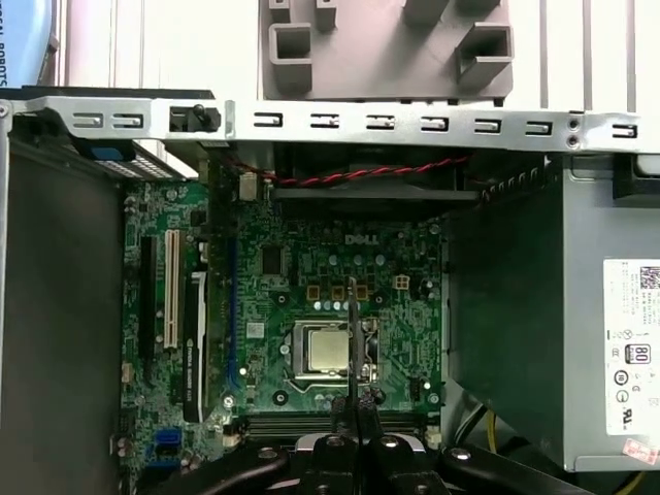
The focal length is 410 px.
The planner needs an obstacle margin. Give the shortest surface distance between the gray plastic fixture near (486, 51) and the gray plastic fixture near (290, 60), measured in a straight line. About 11.5 cm.
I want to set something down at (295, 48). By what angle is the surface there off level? About 74°.
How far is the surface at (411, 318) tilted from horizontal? About 1°.
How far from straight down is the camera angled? About 4°.
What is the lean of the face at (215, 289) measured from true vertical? About 4°.
